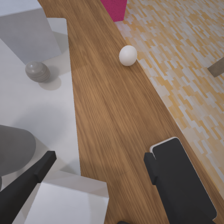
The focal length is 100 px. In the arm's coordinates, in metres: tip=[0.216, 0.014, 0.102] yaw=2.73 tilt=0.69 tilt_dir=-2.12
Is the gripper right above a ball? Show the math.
Ball: pixel (37, 71)
Where the gripper would land, going straight down: (99, 150)
Offset right in the image ≈ -0.118 m
Offset up in the image ≈ 0.133 m
Image right, in the arm's axes = (cos(yaw), sin(yaw)) = (cos(2.73), sin(2.73)) = (-0.916, 0.400)
Image up, in the arm's axes = (-sin(yaw), cos(yaw)) = (-0.400, -0.916)
Move = offset right · image right + offset up · image up = -0.118 · (-0.916, 0.400) + 0.133 · (-0.400, -0.916) = (0.055, -0.169) m
Goal = tip + move = (0.216, 0.014) + (0.055, -0.169) = (0.271, -0.155) m
Length of the move = √(0.055² + (-0.169)²) = 0.178 m
Lined up (within 0.02 m)? 0.178 ≥ 0.02, so no
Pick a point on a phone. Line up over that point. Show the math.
Phone: pixel (183, 173)
Where the gripper would land, going straight down: (99, 150)
Offset right in the image ≈ 0.155 m
Offset up in the image ≈ -0.039 m
Image right, in the arm's axes = (cos(yaw), sin(yaw)) = (cos(2.73), sin(2.73)) = (-0.916, 0.400)
Image up, in the arm's axes = (-sin(yaw), cos(yaw)) = (-0.400, -0.916)
Move = offset right · image right + offset up · image up = 0.155 · (-0.916, 0.400) + (-0.039) · (-0.400, -0.916) = (-0.126, 0.098) m
Goal = tip + move = (0.216, 0.014) + (-0.126, 0.098) = (0.090, 0.112) m
Length of the move = √((-0.126)² + 0.098²) = 0.160 m
Lined up already (within 0.02 m)? 0.160 ≥ 0.02, so no
